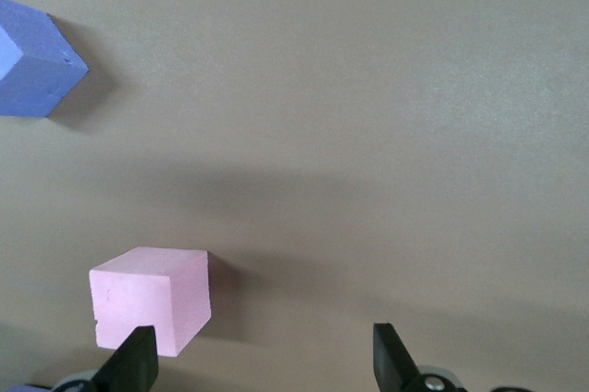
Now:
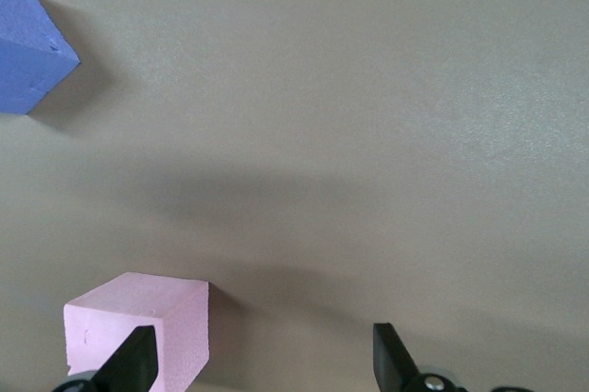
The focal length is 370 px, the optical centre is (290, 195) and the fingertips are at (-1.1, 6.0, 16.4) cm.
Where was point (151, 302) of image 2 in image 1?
[159, 266]
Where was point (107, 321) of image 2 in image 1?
[125, 281]
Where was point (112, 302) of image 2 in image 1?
[128, 267]
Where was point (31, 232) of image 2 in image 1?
[56, 217]
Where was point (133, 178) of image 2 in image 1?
[140, 167]
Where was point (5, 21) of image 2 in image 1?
[28, 41]
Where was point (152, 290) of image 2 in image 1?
[160, 258]
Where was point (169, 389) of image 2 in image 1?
[178, 335]
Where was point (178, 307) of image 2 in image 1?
[182, 270]
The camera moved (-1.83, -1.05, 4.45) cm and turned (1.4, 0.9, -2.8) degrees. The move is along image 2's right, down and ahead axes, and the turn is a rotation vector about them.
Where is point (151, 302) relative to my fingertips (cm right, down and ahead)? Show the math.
Same point in image 1: (159, 266)
Lens distortion: small
With the camera's turn undone = (159, 266) rotated by (-1.4, -0.9, 2.8) degrees = (148, 269)
Shift in y = 269 - 302 = -33 px
Pixels from centre = 269 - 195 = 74 px
Depth = (focal length × move down - pixels from centre × move ahead) / shift = (370 × (-1.05) - 74 × 4.45) / (-33) = (-388.5 - 329.3) / (-33) = -717.8 / (-33) = 21.8 cm
Right of the camera = (x - centre x) × depth / focal length = (151 - 290) × 21.8 / 370 = -8.2 cm
Down from the camera = (y - centre y) × depth / focal length = (302 - 195) × 21.8 / 370 = 6.3 cm
From the fingertips = (right, down, depth) - fingertips = (-8.2, 6.3, 21.8) - (-1.1, 6.0, 16.4) = (-7.1, 0.3, 5.4) cm
Would the fingertips close on that exact spot? no
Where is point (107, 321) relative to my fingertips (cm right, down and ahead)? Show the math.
Same point in image 1: (125, 281)
Lens distortion: small
With the camera's turn undone = (125, 281) rotated by (-1.4, -0.9, 2.8) degrees = (113, 283)
Shift in y = 283 - 321 = -38 px
Pixels from centre = 283 - 195 = 88 px
Depth = (focal length × move down - pixels from centre × move ahead) / shift = (370 × (-1.05) - 88 × 4.45) / (-38) = (-388.5 - 391.6) / (-38) = -780.1 / (-38) = 20.5 cm
Right of the camera = (x - centre x) × depth / focal length = (107 - 290) × 20.5 / 370 = -10.1 cm
Down from the camera = (y - centre y) × depth / focal length = (321 - 195) × 20.5 / 370 = 7.0 cm
From the fingertips = (right, down, depth) - fingertips = (-10.1, 7.0, 20.5) - (-1.1, 6.0, 16.4) = (-9.0, 1.0, 4.1) cm
Would the fingertips close on that exact spot? no
